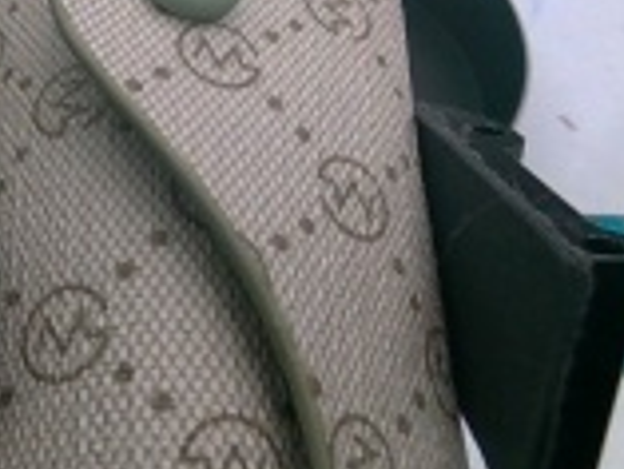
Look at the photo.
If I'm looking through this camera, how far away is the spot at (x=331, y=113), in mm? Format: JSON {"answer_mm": 95}
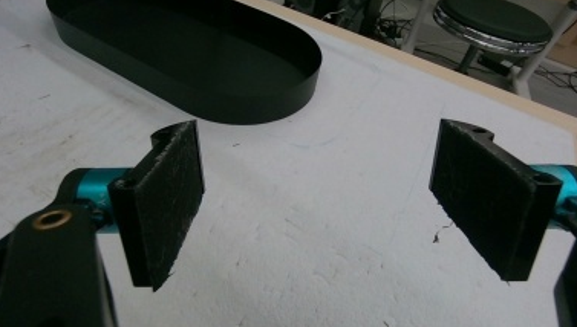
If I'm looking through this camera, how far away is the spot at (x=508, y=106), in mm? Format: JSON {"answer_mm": 364}
